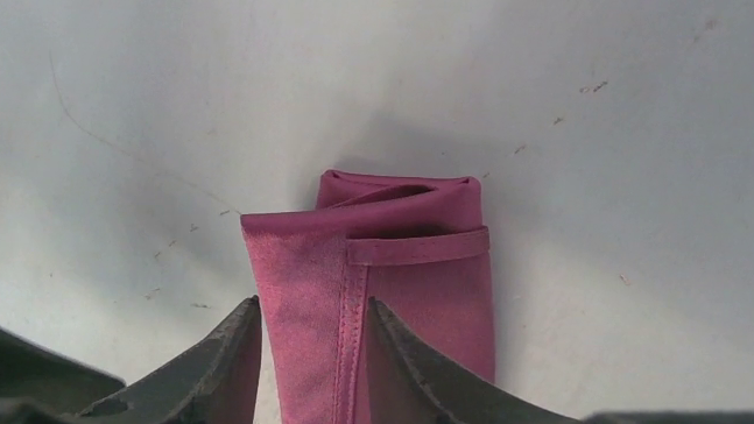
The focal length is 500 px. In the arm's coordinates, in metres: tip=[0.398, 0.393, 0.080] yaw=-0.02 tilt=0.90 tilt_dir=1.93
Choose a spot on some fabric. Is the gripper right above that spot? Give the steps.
Fabric: at (390, 242)
Where the gripper would land: (335, 299)
Error right in the image ≈ 0.018 m
Error up in the image ≈ 0.019 m
Image right, in the arm's axes = (cos(yaw), sin(yaw)) = (cos(-0.02), sin(-0.02)) = (1.000, -0.020)
Image up, in the arm's axes = (-sin(yaw), cos(yaw)) = (0.020, 1.000)
Move = error right × image right + error up × image up = 0.018 × (1.000, -0.020) + 0.019 × (0.020, 1.000) = (0.018, 0.019) m
Goal = tip + move = (0.398, 0.393) + (0.018, 0.019) = (0.416, 0.412) m
Distance to move = √(0.018² + 0.019²) = 0.026 m
Lined up (within 0.02 m)? 0.026 ≥ 0.02, so no
